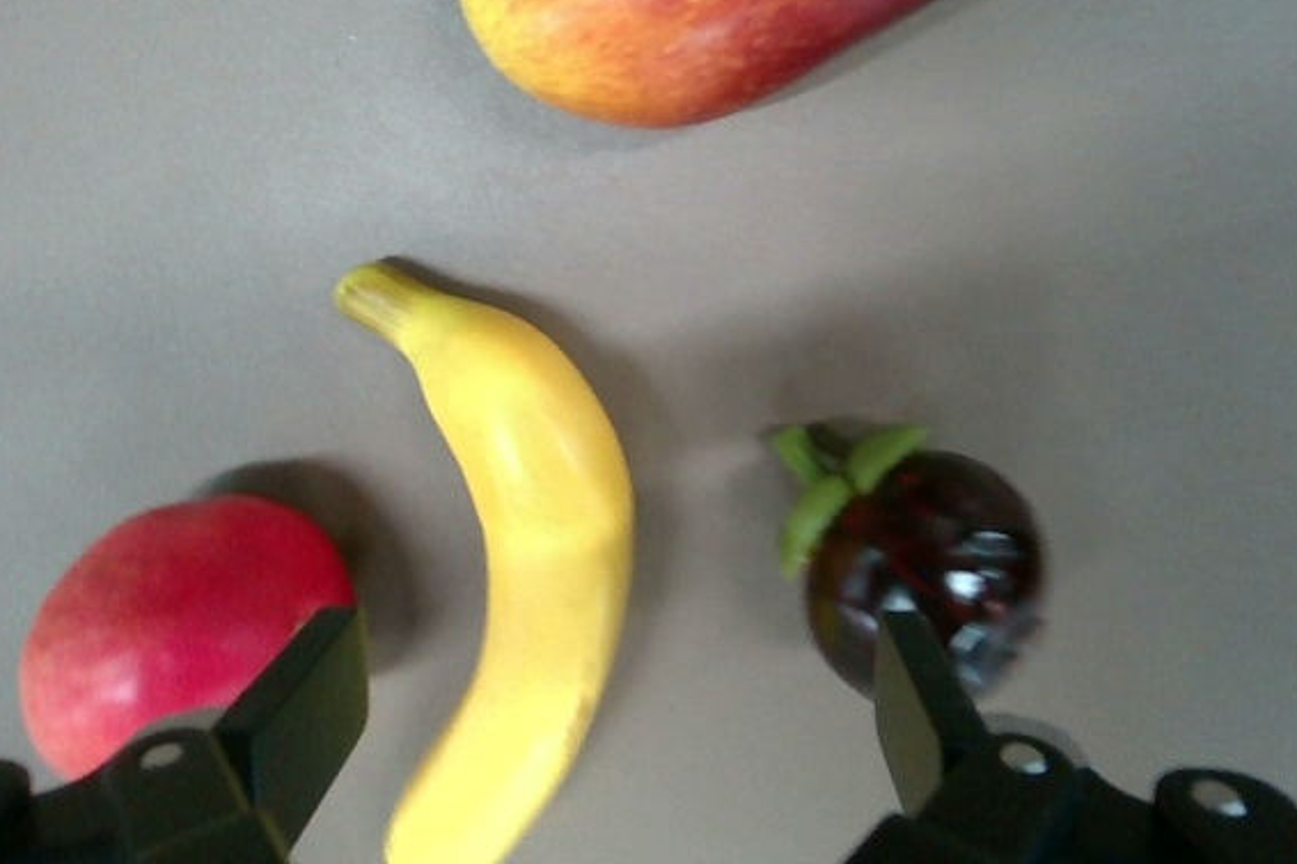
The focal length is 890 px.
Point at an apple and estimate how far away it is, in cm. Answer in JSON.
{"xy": [168, 617], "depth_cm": 20.6}
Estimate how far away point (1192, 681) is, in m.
0.248
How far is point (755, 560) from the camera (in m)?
0.253
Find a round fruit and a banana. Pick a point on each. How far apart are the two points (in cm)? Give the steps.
Round fruit: pixel (901, 525), depth ≈ 19.6 cm
Banana: pixel (523, 422), depth ≈ 21.5 cm
Gap in the image plane ≈ 8.9 cm
Depth gap = 21.5 - 19.6 = 1.9 cm
Distance = sqrt(gap in the image plane^2 + depth gap^2) = sqrt(8.9^2 + 1.9^2) = 9.1 cm
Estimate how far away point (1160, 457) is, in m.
0.232
